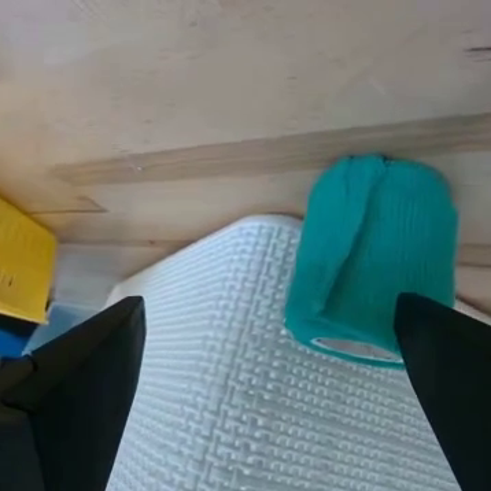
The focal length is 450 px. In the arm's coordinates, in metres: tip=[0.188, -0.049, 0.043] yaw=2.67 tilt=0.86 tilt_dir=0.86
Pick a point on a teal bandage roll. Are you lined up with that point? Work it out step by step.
Teal bandage roll: at (372, 254)
Spot straight below the gripper: (327, 135)
Error right in the image ≈ 0.020 m
Error up in the image ≈ -0.007 m
Image right, in the arm's axes = (cos(yaw), sin(yaw)) = (cos(2.67), sin(2.67)) = (-0.891, 0.454)
Image up, in the arm's axes = (-sin(yaw), cos(yaw)) = (-0.454, -0.891)
Move = error right × image right + error up × image up = 0.020 × (-0.891, 0.454) + (-0.007) × (-0.454, -0.891) = (-0.015, 0.015) m
Goal = tip + move = (0.188, -0.049) + (-0.015, 0.015) = (0.173, -0.034) m
Distance to move = √((-0.015)² + 0.015²) = 0.021 m
Lined up (within 0.02 m)? 0.021 ≥ 0.02, so no
